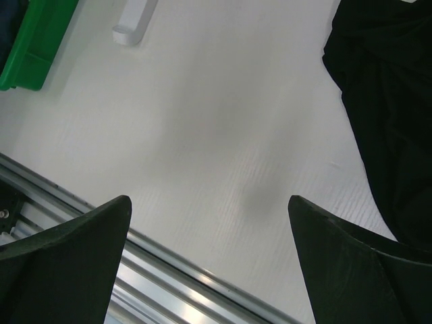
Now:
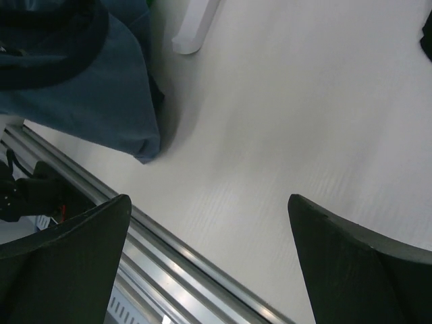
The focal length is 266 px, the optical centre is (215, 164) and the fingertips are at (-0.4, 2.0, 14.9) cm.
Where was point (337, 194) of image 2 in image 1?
[263, 177]
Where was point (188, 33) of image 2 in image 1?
[129, 23]
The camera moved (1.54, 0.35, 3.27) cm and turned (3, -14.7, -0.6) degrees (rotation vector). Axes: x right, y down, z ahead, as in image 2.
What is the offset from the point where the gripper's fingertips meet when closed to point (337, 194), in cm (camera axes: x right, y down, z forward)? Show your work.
Same point in image 1: (263, 177)
Lens distortion: small
Without the rotation = (263, 177) rotated by (-3, 14.7, 0.6) degrees = (339, 194)
Disparity in x = 339 - 337 = 2 px, too small to triangulate
Depth by eye ≈ 24.7 cm
Right of the camera = (x - centre x) * depth / focal length = (337 - 215) * 24.7 / 266 = 11.3 cm
Down from the camera = (y - centre y) * depth / focal length = (194 - 164) * 24.7 / 266 = 2.8 cm
Offset = (right, down, depth) - fingertips = (11.3, 2.8, 24.7) - (-0.4, 2.0, 14.9) = (11.7, 0.8, 9.8) cm
Between the fingers? no
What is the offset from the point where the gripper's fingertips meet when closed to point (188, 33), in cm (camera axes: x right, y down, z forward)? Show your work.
Same point in image 1: (129, 23)
Lens distortion: small, but the parallax is too slight for a reliable depth
Depth by eye ≈ 33.9 cm
Right of the camera ≈ -3.5 cm
Down from the camera ≈ -16.9 cm
Offset = (right, down, depth) - fingertips = (-3.5, -16.9, 33.9) - (-0.4, 2.0, 14.9) = (-3.1, -18.9, 19.0) cm
Between the fingers? no
